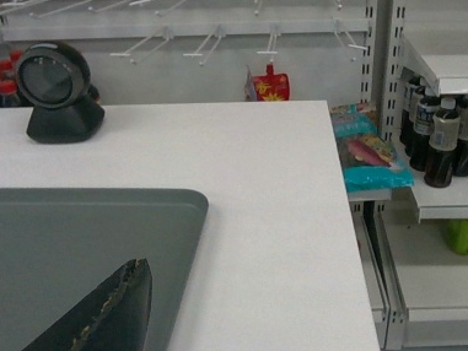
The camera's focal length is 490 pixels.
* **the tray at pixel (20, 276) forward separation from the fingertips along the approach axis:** 25.2 centimeters
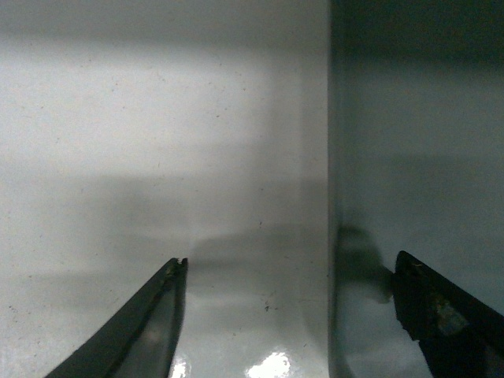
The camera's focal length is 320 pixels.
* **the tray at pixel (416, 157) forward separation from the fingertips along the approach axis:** 2.7 centimeters
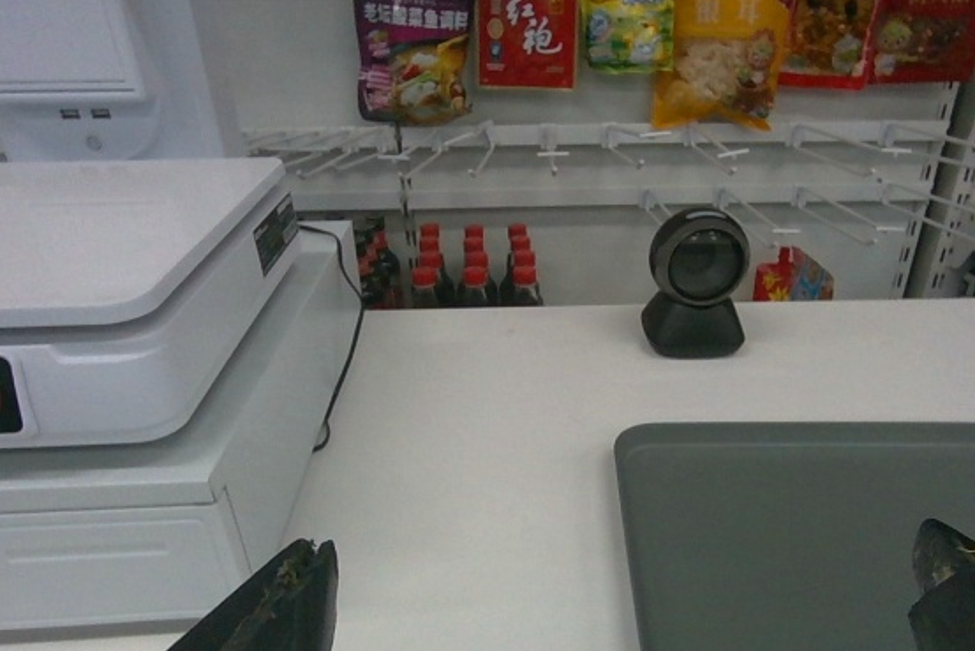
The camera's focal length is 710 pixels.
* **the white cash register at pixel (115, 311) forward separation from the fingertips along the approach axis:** 20.9 centimeters
